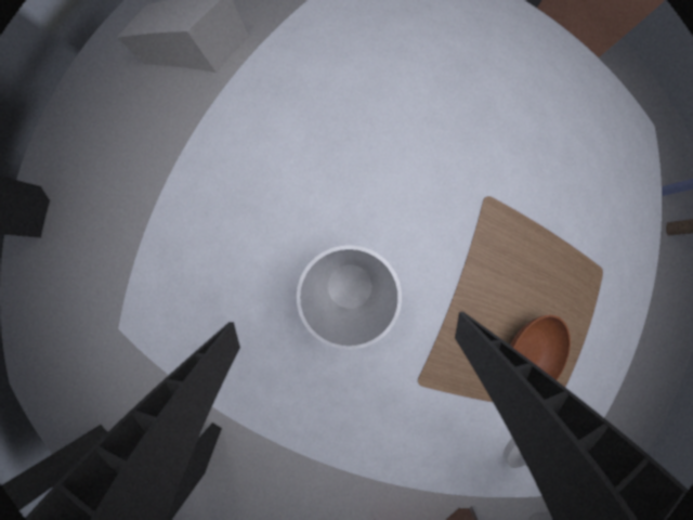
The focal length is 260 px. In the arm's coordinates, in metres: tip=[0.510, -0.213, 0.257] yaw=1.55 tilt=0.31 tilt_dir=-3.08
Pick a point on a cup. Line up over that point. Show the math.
Cup: pixel (349, 297)
Spot straight below the gripper: (349, 288)
Offset right in the image ≈ -0.002 m
Offset up in the image ≈ -0.010 m
Image right, in the arm's axes = (cos(yaw), sin(yaw)) = (cos(1.55), sin(1.55)) = (0.021, 1.000)
Image up, in the arm's axes = (-sin(yaw), cos(yaw)) = (-1.000, 0.021)
Move = offset right × image right + offset up × image up = -0.002 × (0.021, 1.000) + (-0.010) × (-1.000, 0.021) = (0.010, -0.002) m
Goal = tip + move = (0.510, -0.213) + (0.010, -0.002) = (0.520, -0.215) m
Distance to move = √(0.010² + (-0.002)²) = 0.010 m
Already lined up (within 0.02 m)? 0.010 < 0.02, so yes
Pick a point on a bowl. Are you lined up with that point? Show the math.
Bowl: pixel (545, 343)
Spot straight below the gripper: (349, 288)
Offset right in the image ≈ 0.299 m
Offset up in the image ≈ -0.110 m
Image right, in the arm's axes = (cos(yaw), sin(yaw)) = (cos(1.55), sin(1.55)) = (0.021, 1.000)
Image up, in the arm's axes = (-sin(yaw), cos(yaw)) = (-1.000, 0.021)
Move = offset right × image right + offset up × image up = 0.299 × (0.021, 1.000) + (-0.110) × (-1.000, 0.021) = (0.116, 0.297) m
Goal = tip + move = (0.510, -0.213) + (0.116, 0.297) = (0.626, 0.084) m
Distance to move = √(0.116² + 0.297²) = 0.319 m
Lined up (within 0.02 m)? 0.319 ≥ 0.02, so no
